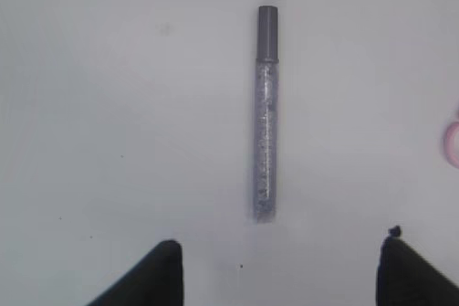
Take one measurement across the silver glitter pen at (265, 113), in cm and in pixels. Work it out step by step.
True size ≈ 12.7 cm
Edge pixels: (264, 221), (267, 6)
Apparent size = √((267 - 264)² + (221 - 6)²) = 215 px
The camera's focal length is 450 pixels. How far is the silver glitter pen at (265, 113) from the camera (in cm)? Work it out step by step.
Distance from the camera = focal length × true size / apparent size = 450 × 12.7 / 215 = 26.6 cm
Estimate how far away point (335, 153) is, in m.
0.283
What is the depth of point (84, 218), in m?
0.271
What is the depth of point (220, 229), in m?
0.280
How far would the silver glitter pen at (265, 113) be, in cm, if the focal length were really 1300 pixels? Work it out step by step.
Distance from the camera = focal length × true size / apparent size = 1300 × 12.7 / 215 = 76.8 cm
